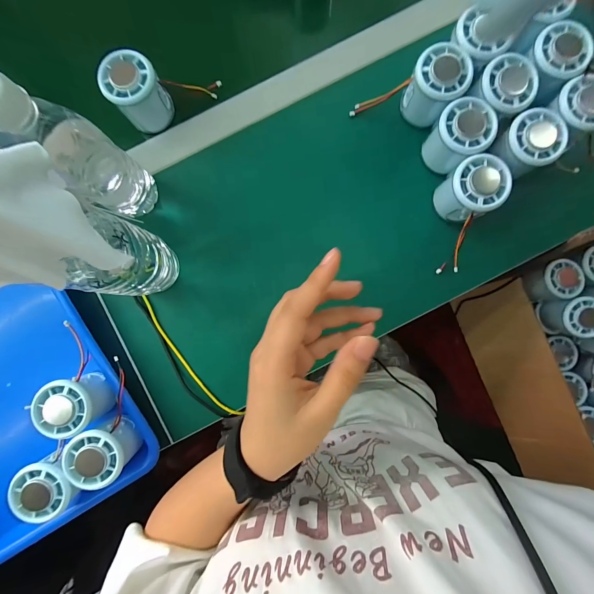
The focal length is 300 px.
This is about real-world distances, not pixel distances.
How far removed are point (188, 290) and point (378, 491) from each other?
278mm

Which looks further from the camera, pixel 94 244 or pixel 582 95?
pixel 582 95

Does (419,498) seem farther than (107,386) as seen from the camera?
No

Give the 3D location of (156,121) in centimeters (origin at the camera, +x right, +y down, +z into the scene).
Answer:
(-16.5, -20.6, 34.9)

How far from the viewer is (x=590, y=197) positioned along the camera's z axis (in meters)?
0.359

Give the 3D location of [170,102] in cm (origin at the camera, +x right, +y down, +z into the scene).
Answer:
(-15.1, -23.2, 35.5)

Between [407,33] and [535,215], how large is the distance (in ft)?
0.931

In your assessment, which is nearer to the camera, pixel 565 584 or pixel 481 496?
pixel 565 584

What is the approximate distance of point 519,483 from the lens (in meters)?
0.234

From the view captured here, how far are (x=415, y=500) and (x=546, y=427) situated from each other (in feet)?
1.196

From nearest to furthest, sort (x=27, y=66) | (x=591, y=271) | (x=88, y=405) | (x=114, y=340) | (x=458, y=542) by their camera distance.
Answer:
(x=458, y=542) → (x=88, y=405) → (x=114, y=340) → (x=591, y=271) → (x=27, y=66)

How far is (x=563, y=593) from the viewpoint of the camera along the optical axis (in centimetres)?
15.2

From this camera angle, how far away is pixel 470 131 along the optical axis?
30.0cm

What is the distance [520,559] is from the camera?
0.170 meters

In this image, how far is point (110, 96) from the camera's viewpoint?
0.310 meters

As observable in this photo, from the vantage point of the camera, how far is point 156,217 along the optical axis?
0.352 meters

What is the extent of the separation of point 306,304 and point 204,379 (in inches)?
8.91

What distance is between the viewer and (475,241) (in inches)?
15.67

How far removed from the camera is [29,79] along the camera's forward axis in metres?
0.585

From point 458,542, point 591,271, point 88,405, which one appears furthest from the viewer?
point 591,271

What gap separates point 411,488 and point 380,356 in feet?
1.007

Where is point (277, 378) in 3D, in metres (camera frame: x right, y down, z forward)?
(-0.012, 0.049, 0.178)

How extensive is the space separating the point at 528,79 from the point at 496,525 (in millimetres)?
397
